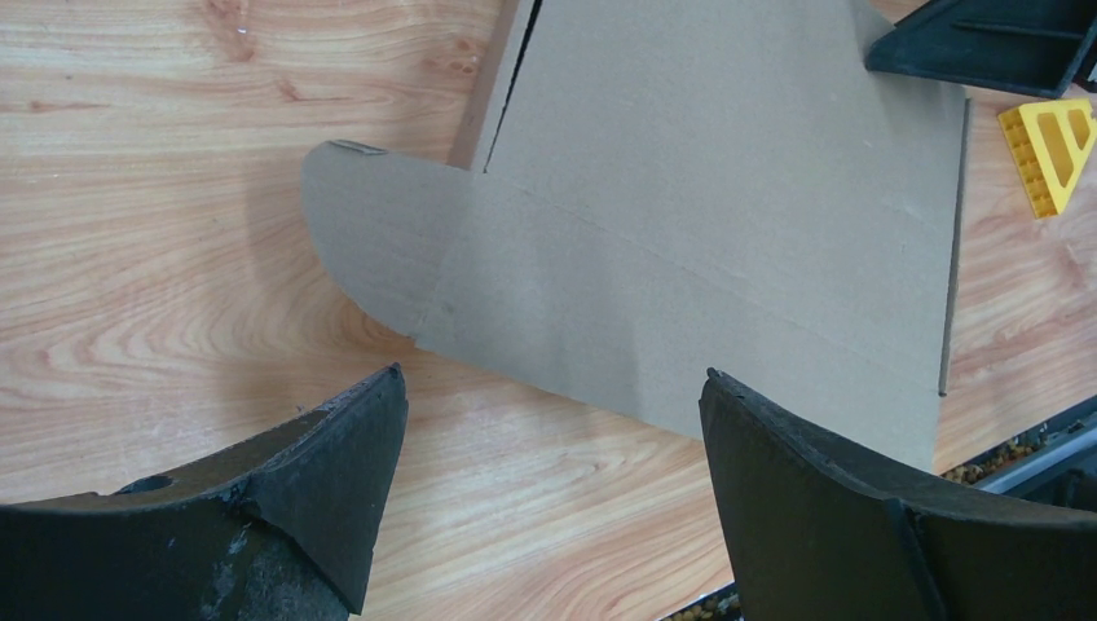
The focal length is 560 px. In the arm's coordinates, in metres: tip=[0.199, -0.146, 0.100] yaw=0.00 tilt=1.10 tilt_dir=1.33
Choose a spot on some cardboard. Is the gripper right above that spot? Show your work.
Cardboard: at (703, 223)
Going straight down, the gripper lands at: (457, 387)
Offset right in the picture ≈ 0.079 m
Offset up in the picture ≈ 0.064 m
Picture right, in the arm's axes = (cos(yaw), sin(yaw)) = (cos(0.00), sin(0.00)) = (1.000, 0.000)
Picture up, in the arm's axes = (-sin(yaw), cos(yaw)) = (0.000, 1.000)
Move = offset right · picture right + offset up · picture up = 0.079 · (1.000, 0.000) + 0.064 · (0.000, 1.000) = (0.079, 0.064) m
Goal = tip + move = (0.199, -0.146) + (0.079, 0.064) = (0.278, -0.082) m
Distance to move = √(0.079² + 0.064²) = 0.102 m
Lined up (within 0.02 m)? 0.102 ≥ 0.02, so no
